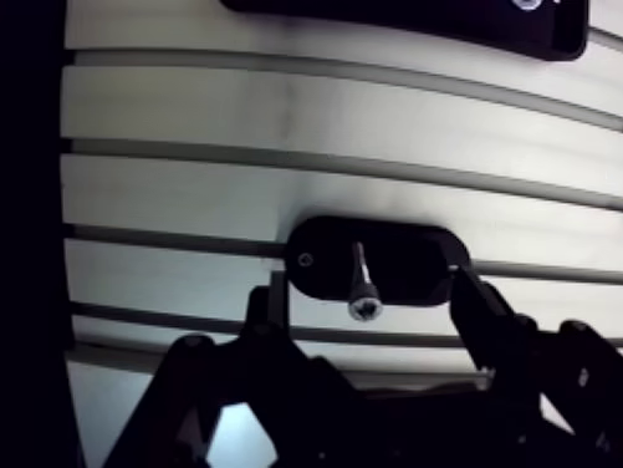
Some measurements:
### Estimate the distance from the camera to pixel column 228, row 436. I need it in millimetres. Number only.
281

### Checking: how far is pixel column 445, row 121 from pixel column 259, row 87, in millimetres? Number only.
100

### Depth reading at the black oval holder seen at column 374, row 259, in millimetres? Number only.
250

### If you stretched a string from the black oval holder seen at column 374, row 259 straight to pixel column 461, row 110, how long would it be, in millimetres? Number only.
93

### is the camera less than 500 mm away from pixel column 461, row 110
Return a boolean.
True

